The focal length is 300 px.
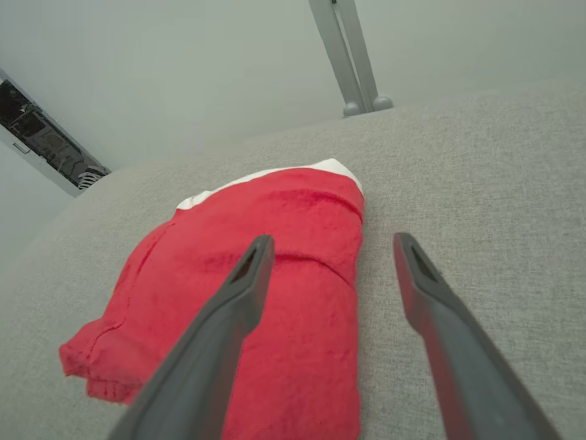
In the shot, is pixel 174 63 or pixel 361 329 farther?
pixel 174 63

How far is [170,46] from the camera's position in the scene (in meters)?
0.698

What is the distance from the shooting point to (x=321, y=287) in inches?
6.41

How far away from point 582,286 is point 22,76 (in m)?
1.337

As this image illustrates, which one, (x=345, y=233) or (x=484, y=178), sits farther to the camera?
(x=484, y=178)

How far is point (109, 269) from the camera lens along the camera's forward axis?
34.1 centimetres

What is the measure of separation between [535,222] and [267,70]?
0.629 m

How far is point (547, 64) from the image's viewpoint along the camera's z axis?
0.467 m

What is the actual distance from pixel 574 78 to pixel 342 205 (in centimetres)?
24.9

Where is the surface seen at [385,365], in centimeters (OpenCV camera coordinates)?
(4.9, 7.7, 15.5)

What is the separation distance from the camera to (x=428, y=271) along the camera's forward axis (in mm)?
86

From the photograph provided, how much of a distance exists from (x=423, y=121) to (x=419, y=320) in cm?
25.7

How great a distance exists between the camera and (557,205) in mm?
166

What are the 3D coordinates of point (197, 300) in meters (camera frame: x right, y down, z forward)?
(-0.054, 0.046, 0.177)

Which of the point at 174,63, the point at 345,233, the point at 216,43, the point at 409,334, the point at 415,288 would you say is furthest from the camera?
the point at 174,63

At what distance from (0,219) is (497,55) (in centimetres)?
119.0

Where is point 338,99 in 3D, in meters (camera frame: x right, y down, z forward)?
(0.101, -0.266, 0.661)

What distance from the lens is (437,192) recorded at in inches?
8.34

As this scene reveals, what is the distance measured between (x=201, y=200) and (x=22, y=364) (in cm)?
25.6

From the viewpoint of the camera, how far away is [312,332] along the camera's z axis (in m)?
0.152

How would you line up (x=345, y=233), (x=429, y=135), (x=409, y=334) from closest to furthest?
(x=409, y=334) < (x=345, y=233) < (x=429, y=135)

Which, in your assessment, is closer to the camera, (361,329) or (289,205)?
(361,329)

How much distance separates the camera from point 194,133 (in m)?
0.896
